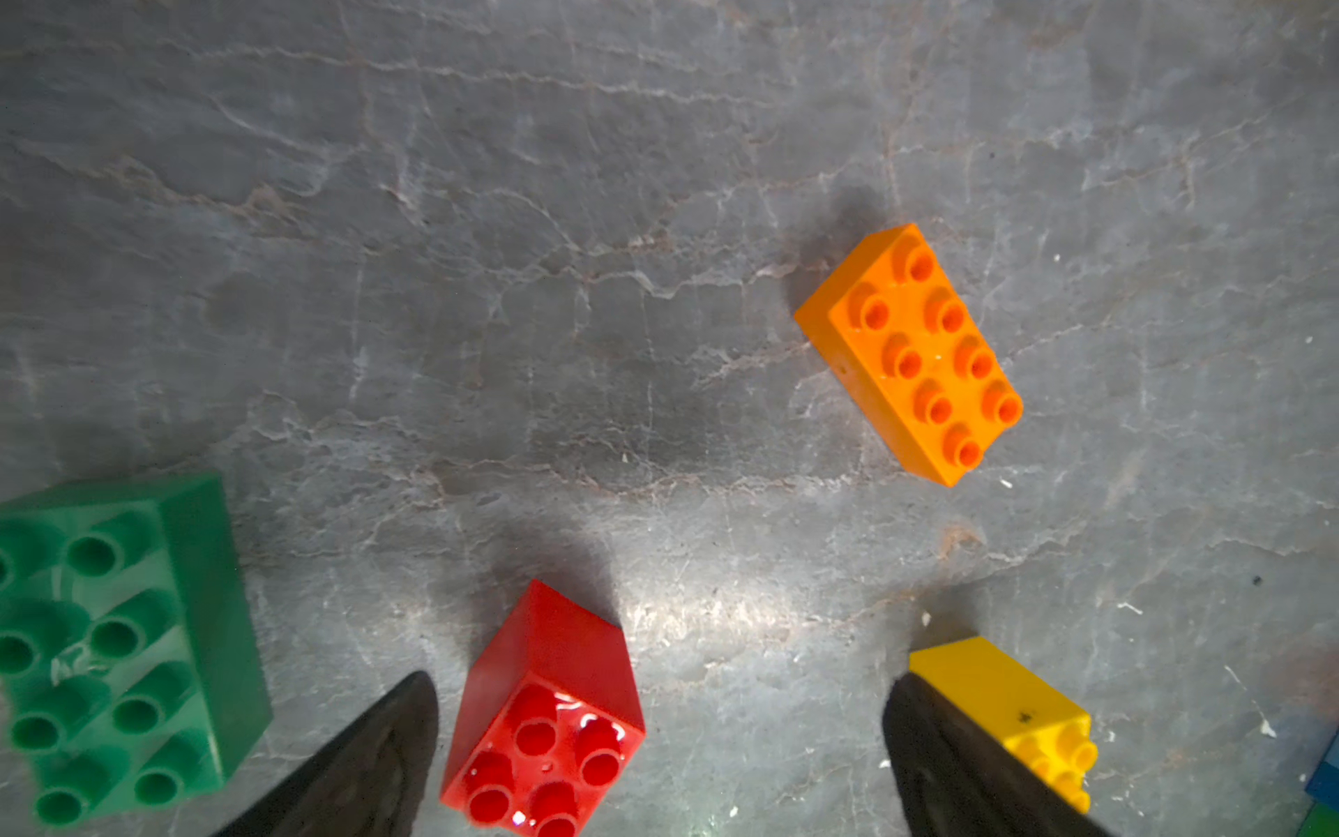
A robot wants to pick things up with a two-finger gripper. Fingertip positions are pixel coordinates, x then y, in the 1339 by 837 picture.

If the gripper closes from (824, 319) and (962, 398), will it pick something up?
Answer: No

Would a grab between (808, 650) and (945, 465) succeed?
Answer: No

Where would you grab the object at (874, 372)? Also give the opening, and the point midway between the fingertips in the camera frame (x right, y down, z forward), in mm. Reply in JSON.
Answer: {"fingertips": [[833, 430], [960, 292]], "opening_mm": 54, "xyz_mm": [69, -18, 138]}

